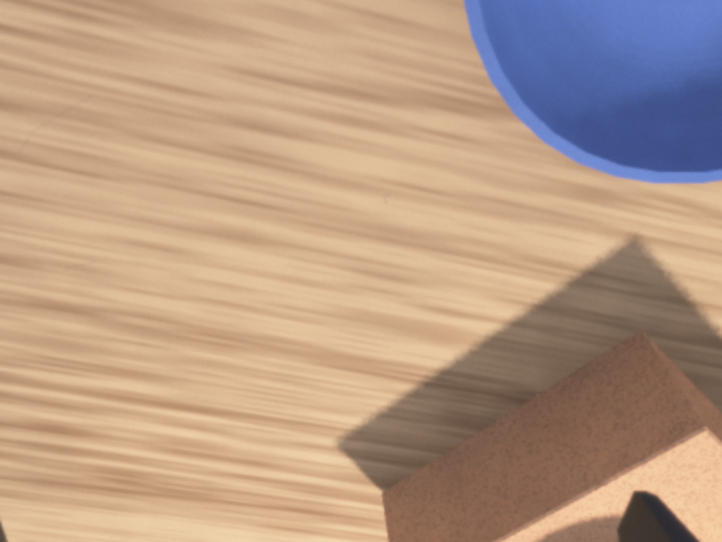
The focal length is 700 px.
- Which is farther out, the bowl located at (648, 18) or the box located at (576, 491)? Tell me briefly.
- the box
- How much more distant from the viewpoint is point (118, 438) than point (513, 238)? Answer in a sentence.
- It's 3.3 cm deeper.
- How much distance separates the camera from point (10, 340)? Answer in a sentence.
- It's roughly 21.2 cm from the lens.
